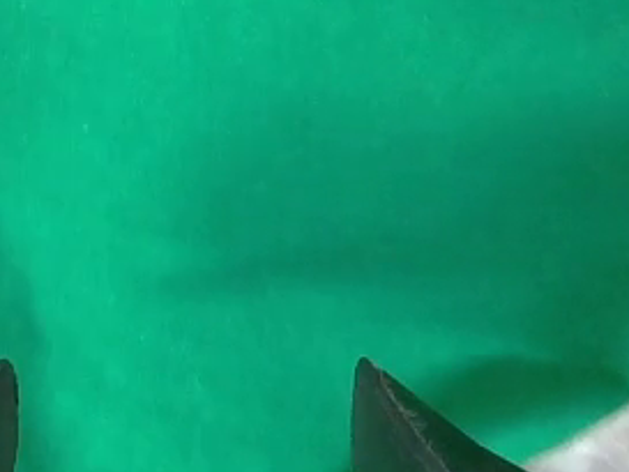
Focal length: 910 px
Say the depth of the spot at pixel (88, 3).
170 millimetres
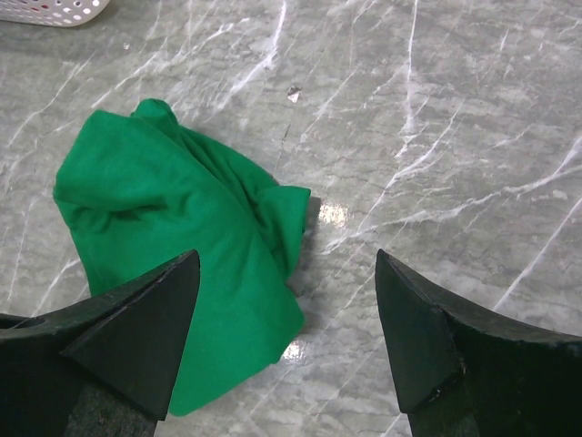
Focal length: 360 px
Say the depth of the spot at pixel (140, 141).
222 millimetres
